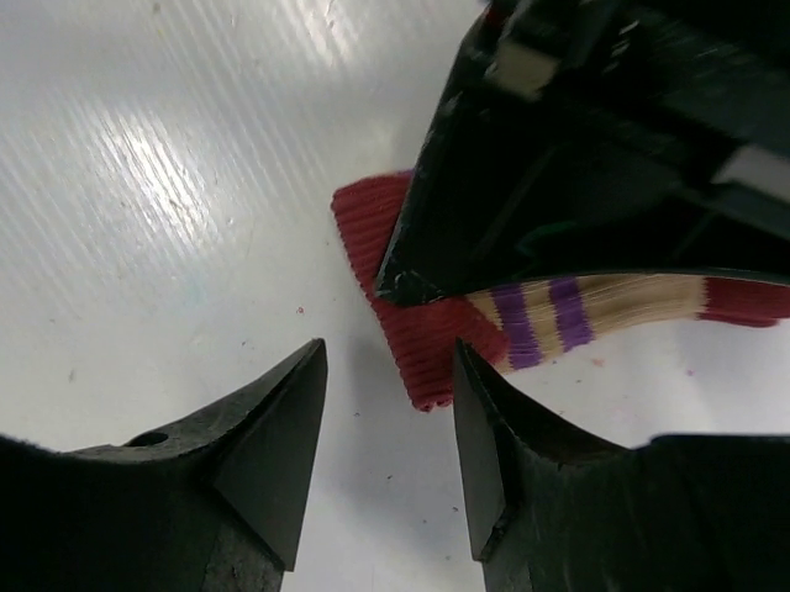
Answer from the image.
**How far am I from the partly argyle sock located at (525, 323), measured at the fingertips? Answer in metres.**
0.054 m

